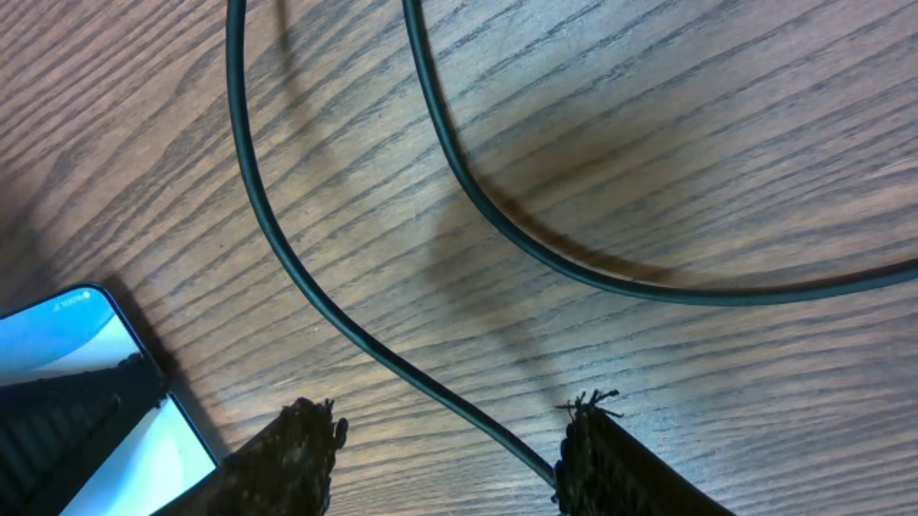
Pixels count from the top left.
The straight-line distance between the gripper tips and the phone is 19 cm.
